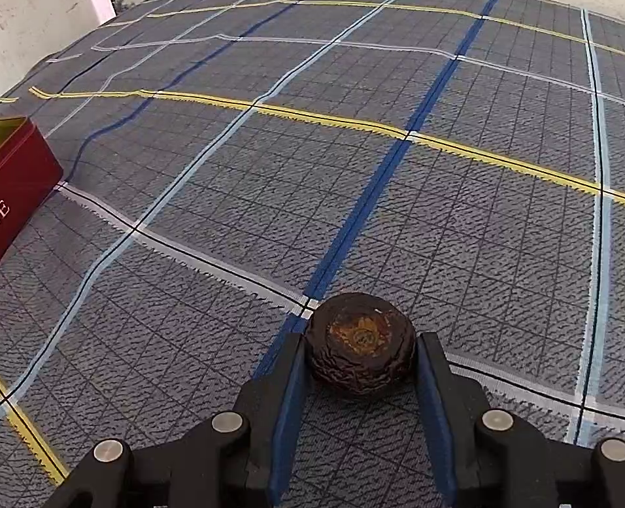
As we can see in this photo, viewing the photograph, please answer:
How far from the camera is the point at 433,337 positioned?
4.28 inches

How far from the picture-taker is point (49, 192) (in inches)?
9.30

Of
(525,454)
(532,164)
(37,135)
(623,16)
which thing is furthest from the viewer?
(623,16)

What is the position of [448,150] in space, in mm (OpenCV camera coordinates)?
(67, -52, 188)

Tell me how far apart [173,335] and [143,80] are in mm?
274

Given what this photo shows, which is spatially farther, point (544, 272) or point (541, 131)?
point (541, 131)

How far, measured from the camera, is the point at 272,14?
37.8 centimetres

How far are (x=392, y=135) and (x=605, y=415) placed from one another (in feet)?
0.540

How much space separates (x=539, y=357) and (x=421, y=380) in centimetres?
5.2

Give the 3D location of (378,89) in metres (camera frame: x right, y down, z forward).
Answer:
(0.039, -0.103, 0.235)

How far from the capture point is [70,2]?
4.297ft

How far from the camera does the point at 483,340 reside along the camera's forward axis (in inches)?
4.92

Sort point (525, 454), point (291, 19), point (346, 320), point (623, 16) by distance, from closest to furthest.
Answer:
point (525, 454)
point (346, 320)
point (291, 19)
point (623, 16)

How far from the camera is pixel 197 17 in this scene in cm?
43.1

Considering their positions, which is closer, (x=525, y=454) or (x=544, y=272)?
(x=525, y=454)

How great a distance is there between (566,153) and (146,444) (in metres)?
0.230

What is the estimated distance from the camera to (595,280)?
5.06 inches

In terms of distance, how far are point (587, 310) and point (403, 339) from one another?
0.075 metres

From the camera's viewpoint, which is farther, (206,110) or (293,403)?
(206,110)

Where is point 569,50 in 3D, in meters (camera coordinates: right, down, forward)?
(0.206, -0.168, 0.249)

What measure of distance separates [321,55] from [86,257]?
21.8 cm

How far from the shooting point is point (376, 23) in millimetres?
316

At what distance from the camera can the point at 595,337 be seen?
114 mm
